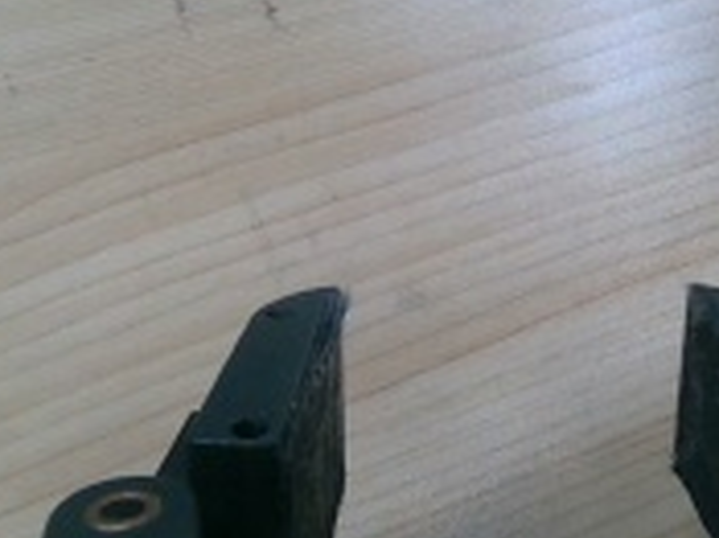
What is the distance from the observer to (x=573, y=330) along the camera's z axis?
14.9 cm

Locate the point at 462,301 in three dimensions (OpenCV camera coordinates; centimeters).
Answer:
(1.8, 0.6, 15.6)

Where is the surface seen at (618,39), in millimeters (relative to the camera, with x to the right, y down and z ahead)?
(60, -53, 205)

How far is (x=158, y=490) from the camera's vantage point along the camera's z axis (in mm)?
71

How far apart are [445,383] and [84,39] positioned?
13.6cm

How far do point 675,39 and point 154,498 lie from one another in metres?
0.176

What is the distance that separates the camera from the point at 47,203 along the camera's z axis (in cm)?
18.3

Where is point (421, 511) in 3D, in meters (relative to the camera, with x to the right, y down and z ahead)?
(0.009, 0.036, 0.129)

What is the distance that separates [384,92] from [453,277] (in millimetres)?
57

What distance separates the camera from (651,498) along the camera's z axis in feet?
0.416

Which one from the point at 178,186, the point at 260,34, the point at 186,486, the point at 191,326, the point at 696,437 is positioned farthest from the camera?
the point at 260,34

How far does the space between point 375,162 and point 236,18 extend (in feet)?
0.217

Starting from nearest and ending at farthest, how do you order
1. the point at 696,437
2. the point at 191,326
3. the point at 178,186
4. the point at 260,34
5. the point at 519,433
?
1. the point at 696,437
2. the point at 519,433
3. the point at 191,326
4. the point at 178,186
5. the point at 260,34

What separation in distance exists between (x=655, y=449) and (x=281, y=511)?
0.079 meters

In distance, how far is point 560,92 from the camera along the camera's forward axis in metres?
0.193

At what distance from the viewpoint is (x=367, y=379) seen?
147mm

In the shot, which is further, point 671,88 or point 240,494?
point 671,88

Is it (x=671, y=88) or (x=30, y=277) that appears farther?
(x=671, y=88)

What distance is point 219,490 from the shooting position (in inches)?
2.85

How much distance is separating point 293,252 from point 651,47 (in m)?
0.099

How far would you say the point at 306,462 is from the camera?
0.081 meters

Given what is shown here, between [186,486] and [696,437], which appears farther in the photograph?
[696,437]

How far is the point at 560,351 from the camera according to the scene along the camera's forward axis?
0.481 ft
